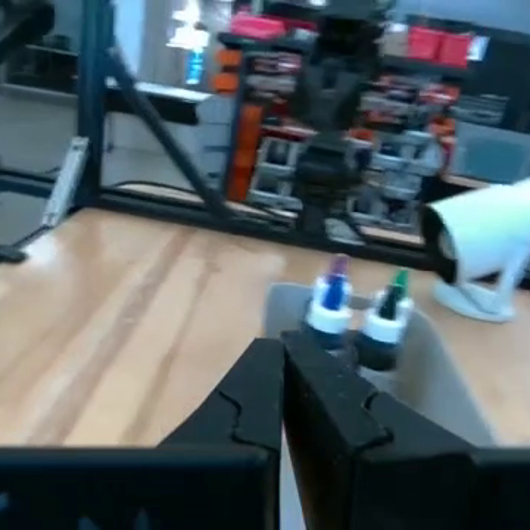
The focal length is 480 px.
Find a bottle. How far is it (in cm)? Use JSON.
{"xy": [376, 340], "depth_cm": 34.1}
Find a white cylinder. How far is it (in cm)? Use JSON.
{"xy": [493, 221], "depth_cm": 55.8}
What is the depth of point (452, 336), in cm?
55.2
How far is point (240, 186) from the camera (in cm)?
267.9
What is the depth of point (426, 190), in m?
2.22
